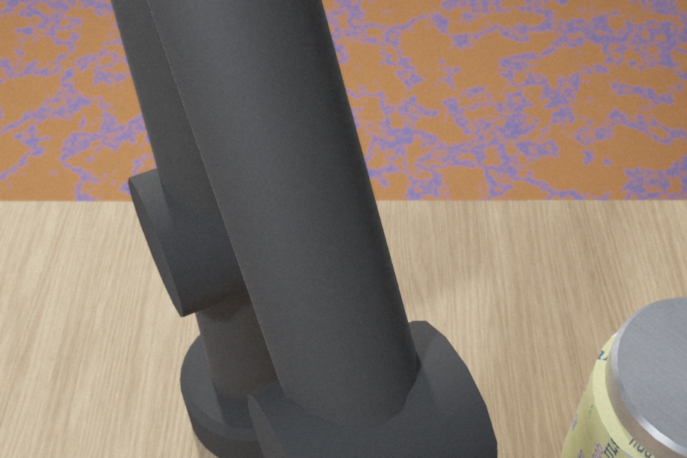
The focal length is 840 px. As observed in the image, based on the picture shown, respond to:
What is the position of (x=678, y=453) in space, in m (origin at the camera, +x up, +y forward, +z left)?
(-0.083, 0.308, -0.123)

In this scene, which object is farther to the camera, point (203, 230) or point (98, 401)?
point (98, 401)

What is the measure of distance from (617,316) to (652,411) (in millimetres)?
153

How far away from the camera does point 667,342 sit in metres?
0.34

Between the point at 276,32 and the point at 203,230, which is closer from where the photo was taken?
the point at 276,32

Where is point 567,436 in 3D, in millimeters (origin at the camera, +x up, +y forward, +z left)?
(-99, 399, -107)

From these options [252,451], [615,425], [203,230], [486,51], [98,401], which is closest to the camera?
[203,230]

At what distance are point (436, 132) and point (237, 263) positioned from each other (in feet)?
5.25

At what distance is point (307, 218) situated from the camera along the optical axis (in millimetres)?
220

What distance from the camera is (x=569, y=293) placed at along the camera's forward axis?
0.47 meters

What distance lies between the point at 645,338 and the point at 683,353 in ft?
0.05

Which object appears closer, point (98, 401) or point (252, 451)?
point (252, 451)

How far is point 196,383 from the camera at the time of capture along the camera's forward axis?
400mm

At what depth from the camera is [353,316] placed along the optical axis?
233mm

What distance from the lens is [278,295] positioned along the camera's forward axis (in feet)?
0.76

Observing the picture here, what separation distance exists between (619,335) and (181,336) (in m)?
0.23

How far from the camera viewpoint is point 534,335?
45.7 cm

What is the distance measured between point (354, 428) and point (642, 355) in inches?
5.75

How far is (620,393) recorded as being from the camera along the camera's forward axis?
324 mm

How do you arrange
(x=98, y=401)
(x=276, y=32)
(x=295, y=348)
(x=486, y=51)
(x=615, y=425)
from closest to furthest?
(x=276, y=32)
(x=295, y=348)
(x=615, y=425)
(x=98, y=401)
(x=486, y=51)

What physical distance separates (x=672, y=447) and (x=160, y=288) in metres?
0.29

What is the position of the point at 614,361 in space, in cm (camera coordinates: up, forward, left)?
(-5.3, 33.3, -10.8)

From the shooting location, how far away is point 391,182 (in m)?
1.76
